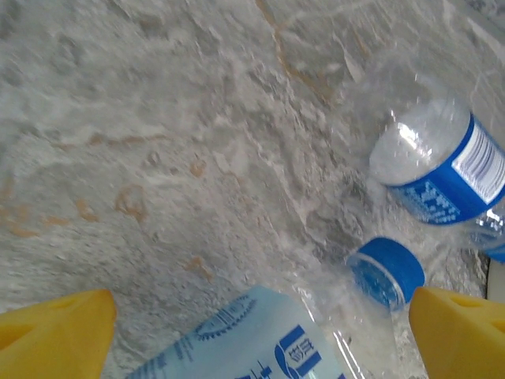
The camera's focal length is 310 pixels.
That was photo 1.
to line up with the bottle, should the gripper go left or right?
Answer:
right
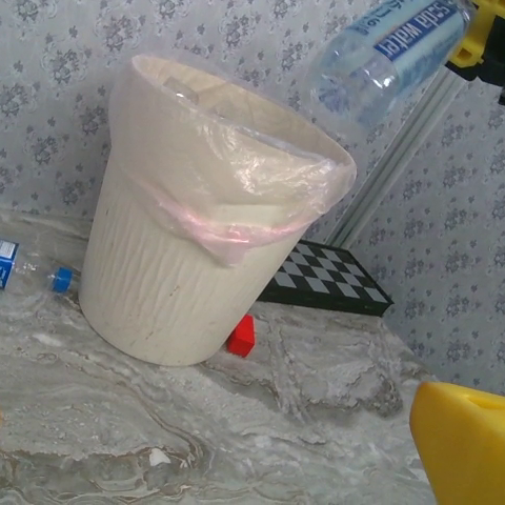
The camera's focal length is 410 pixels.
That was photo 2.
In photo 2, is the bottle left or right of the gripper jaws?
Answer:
right
